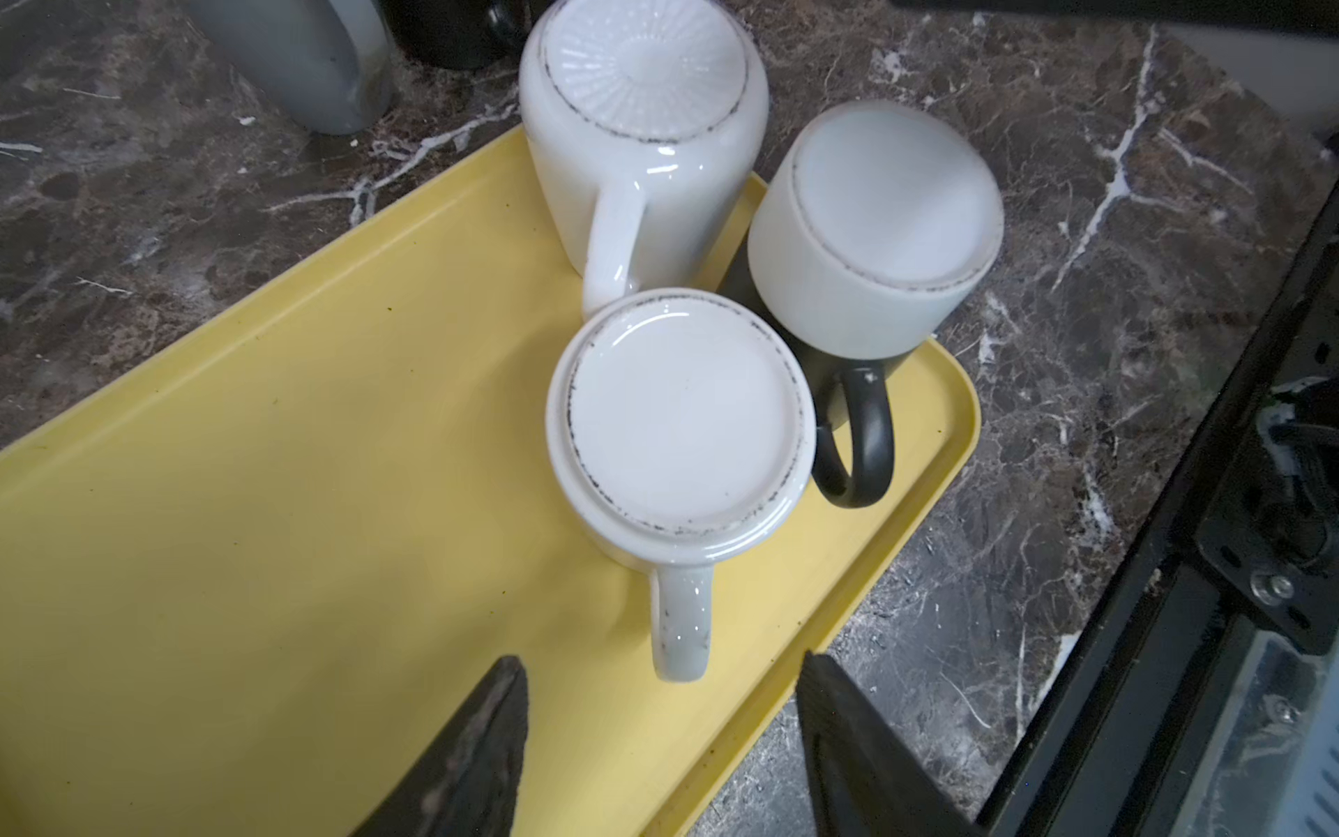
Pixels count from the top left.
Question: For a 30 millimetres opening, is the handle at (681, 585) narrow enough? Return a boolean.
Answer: True

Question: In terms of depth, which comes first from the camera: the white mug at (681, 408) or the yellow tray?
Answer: The white mug

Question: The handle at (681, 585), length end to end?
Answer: ~35 millimetres

